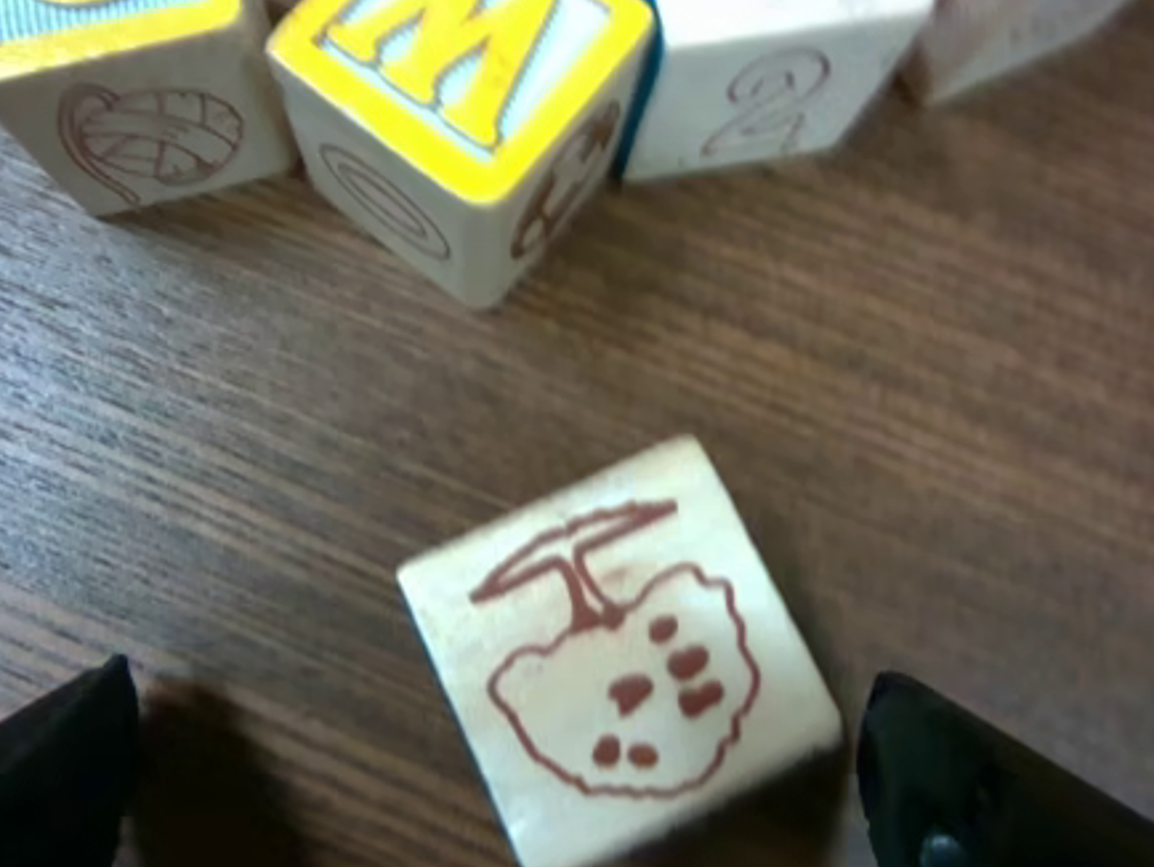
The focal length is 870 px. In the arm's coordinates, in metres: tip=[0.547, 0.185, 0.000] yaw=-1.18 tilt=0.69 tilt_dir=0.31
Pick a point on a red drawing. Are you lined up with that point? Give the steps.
Red drawing: at (615, 655)
Spot straight below the gripper: (497, 716)
Error right in the picture ≈ 0.008 m
Error up in the picture ≈ 0.007 m
Picture right, in the arm's axes = (cos(yaw), sin(yaw)) = (cos(-1.18), sin(-1.18)) = (0.381, -0.925)
Picture up, in the arm's axes = (-sin(yaw), cos(yaw)) = (0.925, 0.381)
Move = error right × picture right + error up × picture up = 0.008 × (0.381, -0.925) + 0.007 × (0.925, 0.381) = (0.010, -0.005) m
Goal = tip + move = (0.547, 0.185) + (0.010, -0.005) = (0.557, 0.180) m
Distance to move = √(0.010² + (-0.005)²) = 0.011 m
Lined up (within 0.02 m)? 0.011 < 0.02, so yes
